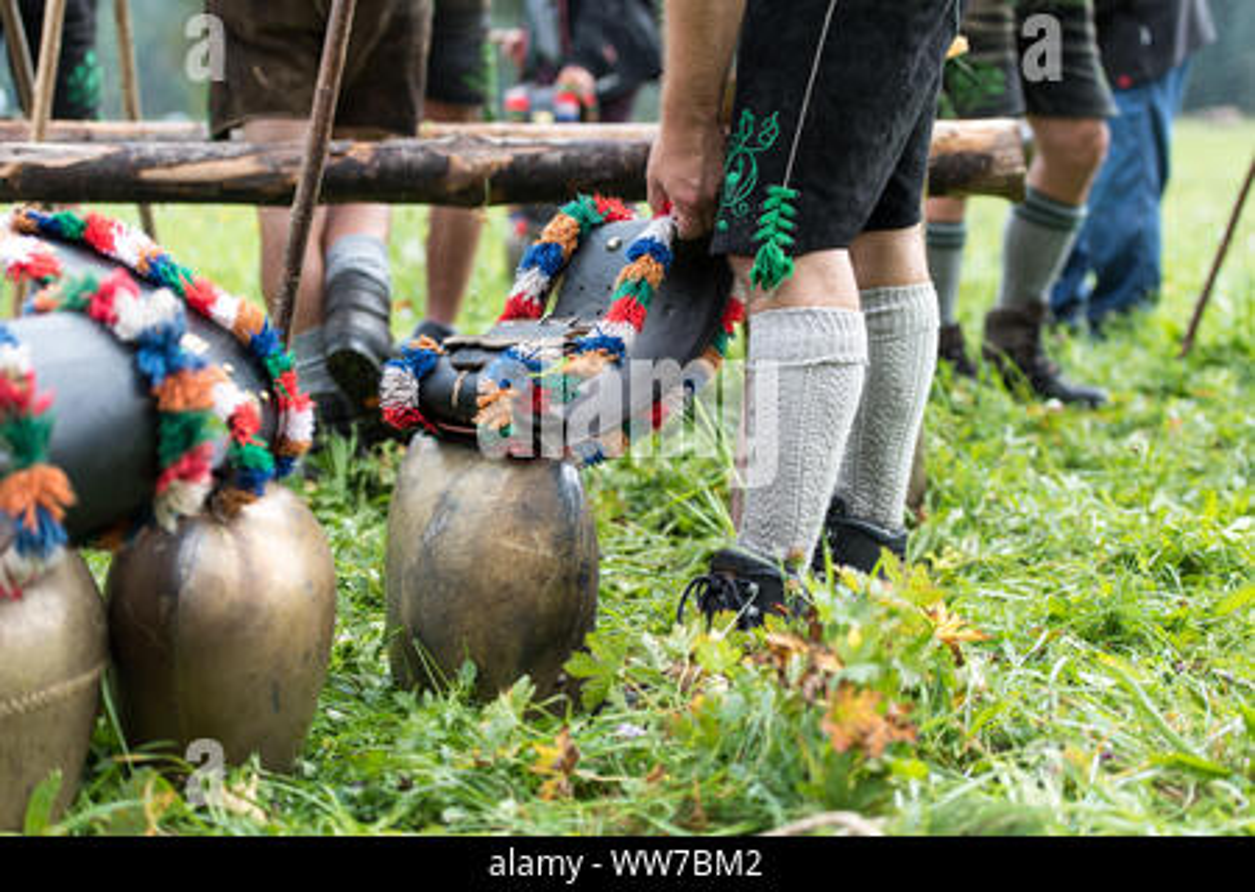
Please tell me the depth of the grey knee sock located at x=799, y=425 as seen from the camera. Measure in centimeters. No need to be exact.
About 245 centimeters from the camera.
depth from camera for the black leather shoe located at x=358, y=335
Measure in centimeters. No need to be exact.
It's roughly 331 centimeters from the lens.
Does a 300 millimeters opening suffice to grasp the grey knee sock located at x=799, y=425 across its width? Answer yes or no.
Yes
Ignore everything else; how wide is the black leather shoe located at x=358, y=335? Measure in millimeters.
It measures about 112 millimeters.
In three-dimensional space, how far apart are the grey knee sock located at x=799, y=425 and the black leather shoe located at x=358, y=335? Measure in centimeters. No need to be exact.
Estimated: 109 centimeters.
